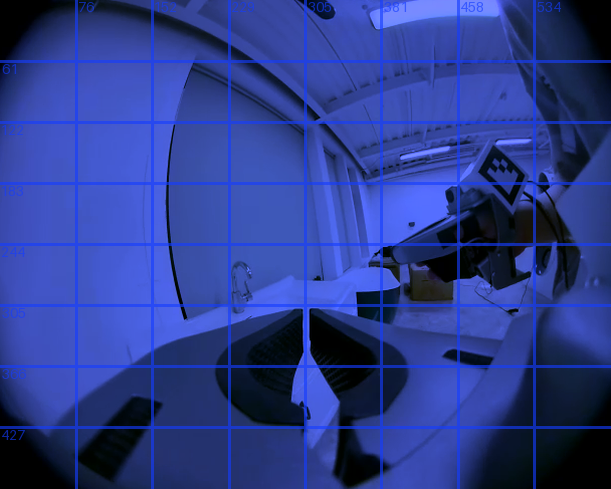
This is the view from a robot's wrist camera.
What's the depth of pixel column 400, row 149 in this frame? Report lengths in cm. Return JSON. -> {"value_cm": 260.5}
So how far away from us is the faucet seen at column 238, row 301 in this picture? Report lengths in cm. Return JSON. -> {"value_cm": 70.0}
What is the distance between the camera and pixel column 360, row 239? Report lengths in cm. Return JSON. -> {"value_cm": 337.4}
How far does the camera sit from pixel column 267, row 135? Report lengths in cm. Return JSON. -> {"value_cm": 124.9}
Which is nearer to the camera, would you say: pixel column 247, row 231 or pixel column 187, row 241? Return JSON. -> {"value": "pixel column 187, row 241"}
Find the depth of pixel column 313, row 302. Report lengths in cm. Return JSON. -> {"value_cm": 83.6}
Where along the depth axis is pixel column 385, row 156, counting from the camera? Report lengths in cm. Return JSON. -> {"value_cm": 319.3}
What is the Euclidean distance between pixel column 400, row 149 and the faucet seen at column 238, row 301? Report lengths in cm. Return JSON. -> {"value_cm": 384.4}
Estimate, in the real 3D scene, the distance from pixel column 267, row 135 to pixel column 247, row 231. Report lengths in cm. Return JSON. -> {"value_cm": 99.4}
